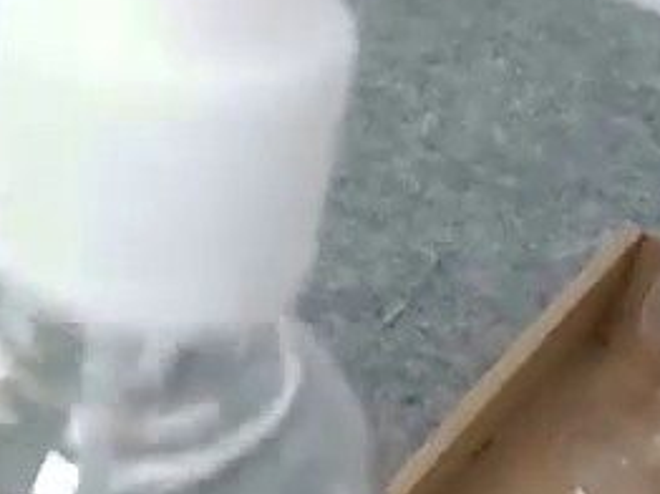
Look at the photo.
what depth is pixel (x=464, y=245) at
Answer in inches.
around 15.4 inches
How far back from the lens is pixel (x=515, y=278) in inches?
around 14.9 inches
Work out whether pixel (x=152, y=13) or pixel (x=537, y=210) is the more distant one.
pixel (x=537, y=210)
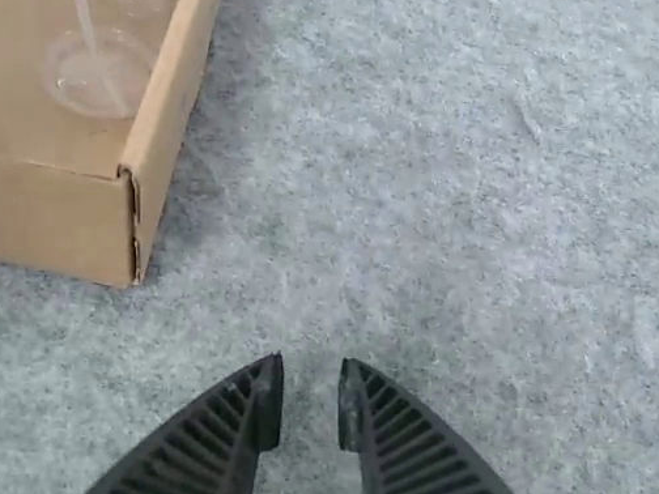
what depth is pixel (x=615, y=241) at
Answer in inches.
around 8.8 inches
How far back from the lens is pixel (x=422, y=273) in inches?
around 7.8 inches
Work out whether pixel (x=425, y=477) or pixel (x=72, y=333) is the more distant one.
pixel (x=72, y=333)
